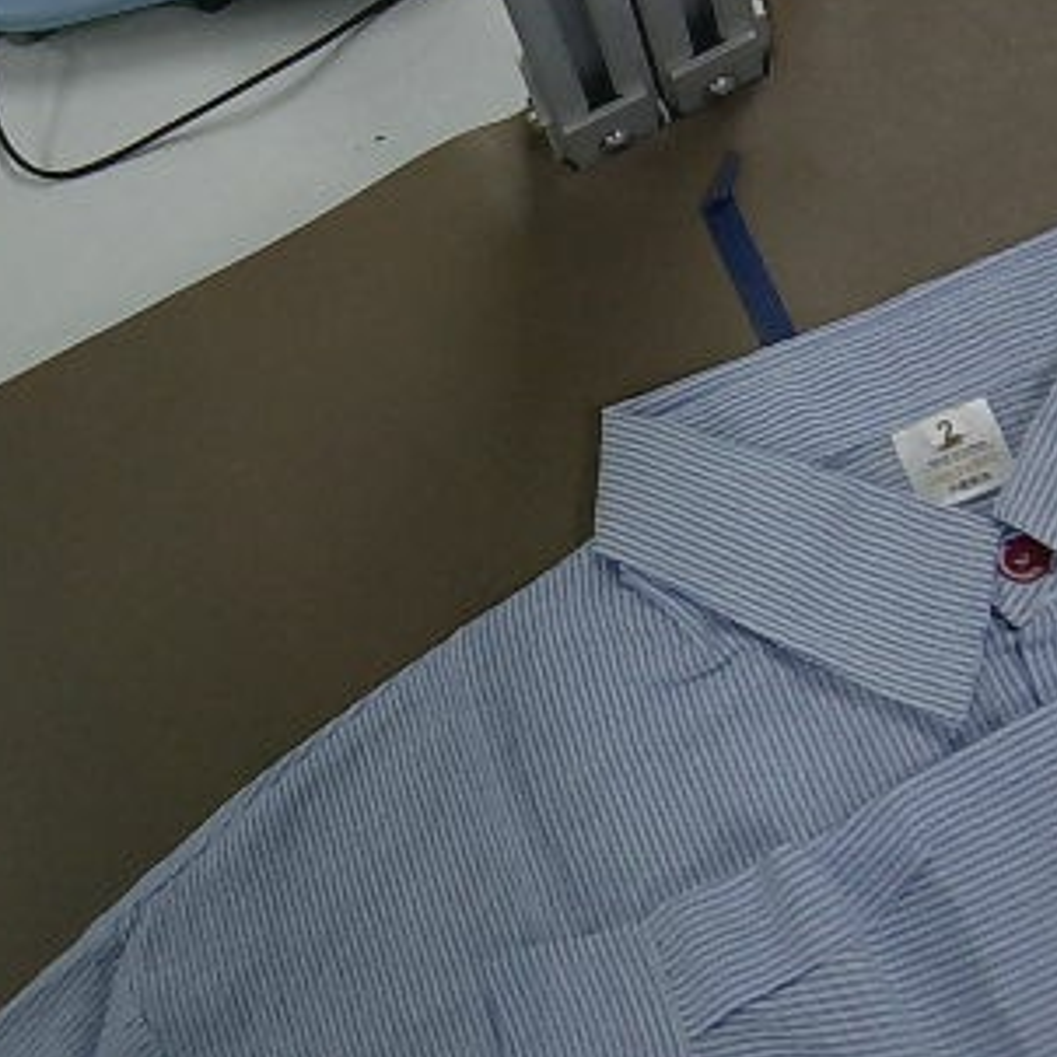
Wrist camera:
**The collar label — how wide is it in reality?**
Around 2.6 centimeters across.

**distance from camera to the collar label?**
Depth: 43.0 centimeters.

